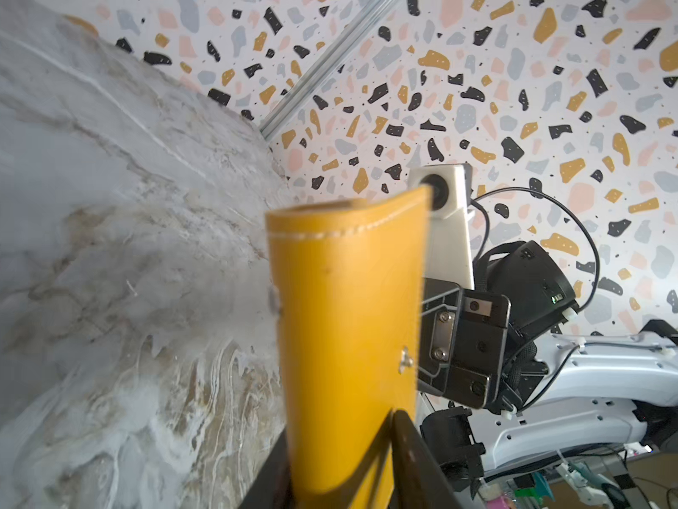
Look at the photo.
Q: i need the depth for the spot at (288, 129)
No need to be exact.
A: 84 centimetres.
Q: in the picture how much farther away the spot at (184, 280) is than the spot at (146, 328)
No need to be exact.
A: 6 centimetres.
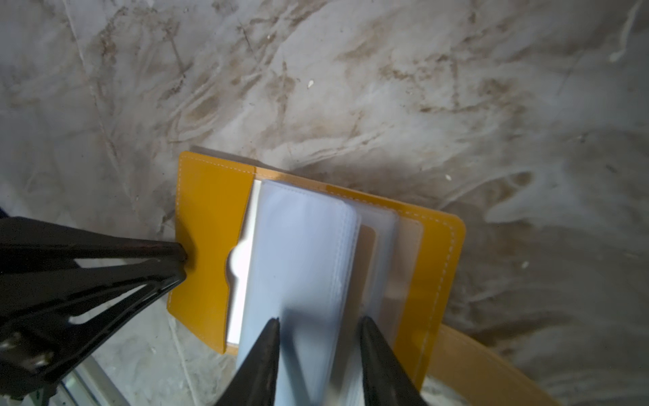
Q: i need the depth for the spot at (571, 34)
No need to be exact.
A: 8 centimetres.
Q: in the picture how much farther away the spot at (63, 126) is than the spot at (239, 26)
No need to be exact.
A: 8 centimetres.
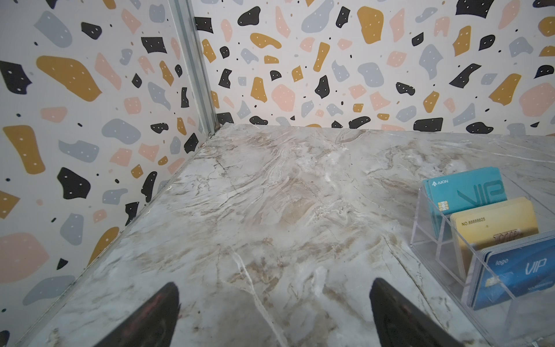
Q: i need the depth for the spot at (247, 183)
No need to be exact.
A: 32 centimetres.
